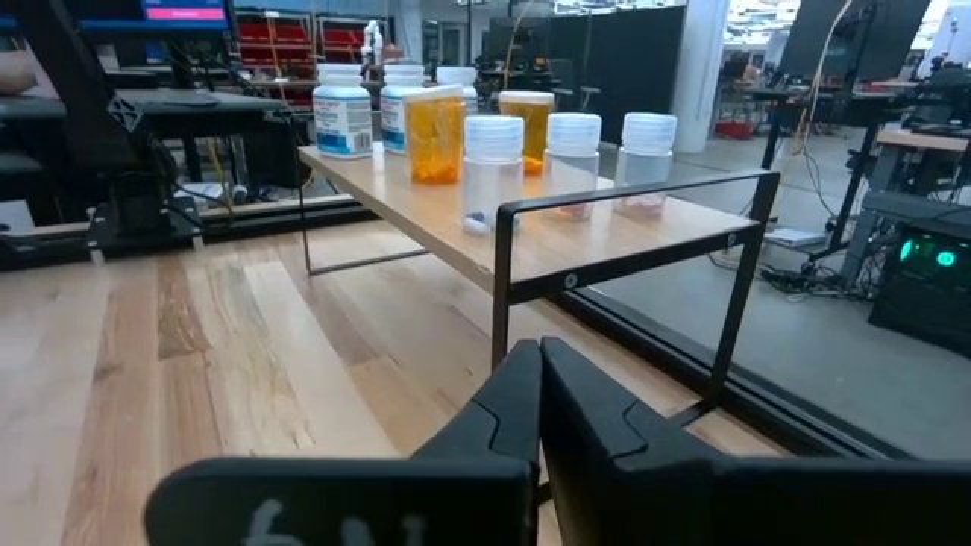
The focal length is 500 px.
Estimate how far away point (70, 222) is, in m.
0.85
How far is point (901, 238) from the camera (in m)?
1.72
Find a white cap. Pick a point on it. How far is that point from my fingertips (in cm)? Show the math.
Where the fingertips would meet: pixel (537, 360), depth ≈ 10.9 cm
White cap: pixel (571, 129), depth ≈ 29.2 cm
Ahead = object depth − fingertip depth = 29.2 − 10.9 = 18.3 cm
Right of the fingertips ≈ 3.8 cm
Down from the fingertips ≈ -10.5 cm
Straight-line distance = √(ahead² + right² + down²) = √(18.3² + 3.8² + (-10.5)²) = 21.4 cm
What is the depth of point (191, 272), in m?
0.57
